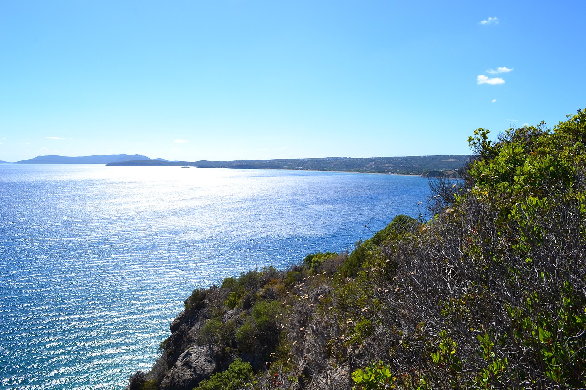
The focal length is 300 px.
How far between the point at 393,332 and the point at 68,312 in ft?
87.1

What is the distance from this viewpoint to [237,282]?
22797 mm

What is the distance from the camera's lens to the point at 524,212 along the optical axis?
4141 mm

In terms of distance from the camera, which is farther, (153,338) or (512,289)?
(153,338)

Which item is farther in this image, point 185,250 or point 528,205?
point 185,250

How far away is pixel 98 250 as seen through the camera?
36.6 meters

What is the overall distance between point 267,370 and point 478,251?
32.5 feet

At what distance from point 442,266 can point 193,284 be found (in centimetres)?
2729

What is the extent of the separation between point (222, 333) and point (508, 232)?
1413 cm

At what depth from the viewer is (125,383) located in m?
16.6

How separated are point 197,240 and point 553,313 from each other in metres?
42.3

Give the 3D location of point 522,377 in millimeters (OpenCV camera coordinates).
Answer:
(2287, 1824, 3000)

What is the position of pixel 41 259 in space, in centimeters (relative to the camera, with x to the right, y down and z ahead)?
(-2715, 698, 3256)

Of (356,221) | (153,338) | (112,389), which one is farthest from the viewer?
(356,221)

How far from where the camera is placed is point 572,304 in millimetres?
2910

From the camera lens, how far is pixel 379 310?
689cm

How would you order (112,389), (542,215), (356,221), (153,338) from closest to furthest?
(542,215)
(112,389)
(153,338)
(356,221)

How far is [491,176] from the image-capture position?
7.54 m

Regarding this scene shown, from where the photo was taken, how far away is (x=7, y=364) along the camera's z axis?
57.2 ft

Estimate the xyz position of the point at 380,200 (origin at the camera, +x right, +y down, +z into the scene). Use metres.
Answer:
(21.40, 1.34, 73.50)

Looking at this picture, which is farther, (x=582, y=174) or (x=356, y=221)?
(x=356, y=221)

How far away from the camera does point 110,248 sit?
124ft

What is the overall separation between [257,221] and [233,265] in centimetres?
2046
